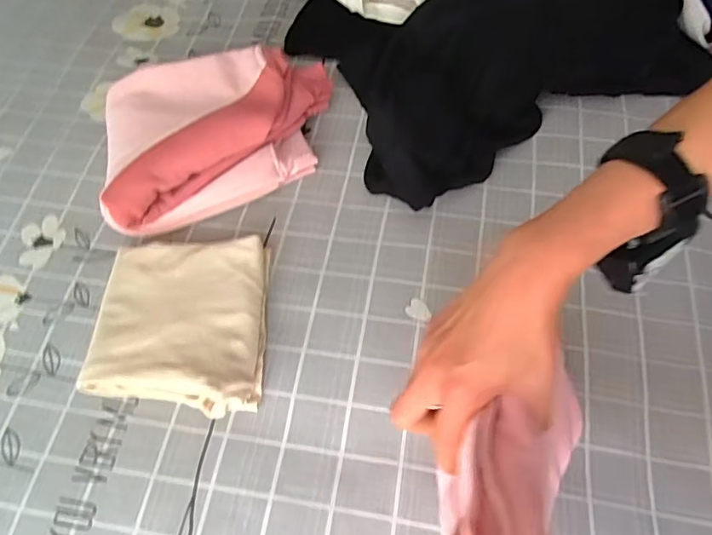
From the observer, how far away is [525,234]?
0.32m

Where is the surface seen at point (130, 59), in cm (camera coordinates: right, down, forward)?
(-33.9, -31.3, 76.4)

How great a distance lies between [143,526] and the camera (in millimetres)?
468

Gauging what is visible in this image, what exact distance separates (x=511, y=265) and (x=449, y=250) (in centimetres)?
28.1

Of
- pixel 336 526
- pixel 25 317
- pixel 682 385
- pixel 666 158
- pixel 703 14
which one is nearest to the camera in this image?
pixel 666 158

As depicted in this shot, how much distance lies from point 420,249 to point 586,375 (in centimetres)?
21.9

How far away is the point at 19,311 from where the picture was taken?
583 millimetres

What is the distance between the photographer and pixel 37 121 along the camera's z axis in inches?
28.04

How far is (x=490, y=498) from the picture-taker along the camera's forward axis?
25.5 centimetres

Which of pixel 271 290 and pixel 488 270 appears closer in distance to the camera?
pixel 488 270

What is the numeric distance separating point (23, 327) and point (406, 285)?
435 mm

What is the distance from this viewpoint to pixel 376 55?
0.70 metres

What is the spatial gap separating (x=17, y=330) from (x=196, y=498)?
290 millimetres

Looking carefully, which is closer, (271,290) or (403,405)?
(403,405)

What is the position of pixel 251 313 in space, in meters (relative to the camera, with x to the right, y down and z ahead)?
(-0.109, 0.049, 0.533)

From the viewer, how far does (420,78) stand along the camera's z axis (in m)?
0.66

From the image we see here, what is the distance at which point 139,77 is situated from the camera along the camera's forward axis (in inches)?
25.39

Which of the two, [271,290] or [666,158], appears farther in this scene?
[271,290]

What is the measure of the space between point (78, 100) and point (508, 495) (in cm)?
75.7

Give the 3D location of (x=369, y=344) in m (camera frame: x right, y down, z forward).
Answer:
(0.014, 0.082, 0.538)

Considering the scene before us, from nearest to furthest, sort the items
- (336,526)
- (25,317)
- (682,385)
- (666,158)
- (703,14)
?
(666,158)
(336,526)
(682,385)
(25,317)
(703,14)

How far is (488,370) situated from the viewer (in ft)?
0.98

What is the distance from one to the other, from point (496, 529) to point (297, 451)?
0.29 m
